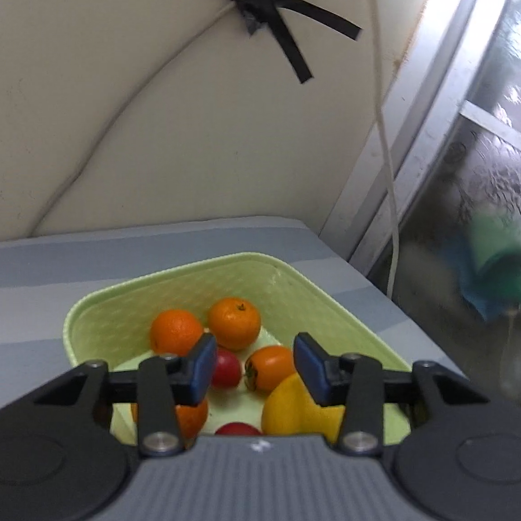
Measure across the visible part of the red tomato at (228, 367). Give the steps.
True span ≈ 2.2 cm
Edges: (224, 388), (231, 352)
Span in the image = √((231 - 224)² + (388 - 352)²) = 37 px
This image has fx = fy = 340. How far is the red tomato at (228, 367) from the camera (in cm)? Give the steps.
Depth = focal length · true span / span in the image = 340 · 2.2 / 37 = 20.2 cm
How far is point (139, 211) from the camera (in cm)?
33.7
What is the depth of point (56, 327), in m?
0.203
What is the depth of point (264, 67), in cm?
30.0
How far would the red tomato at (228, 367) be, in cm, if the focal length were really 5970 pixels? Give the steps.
Depth = focal length · true span / span in the image = 5970 · 2.2 / 37 = 355.0 cm
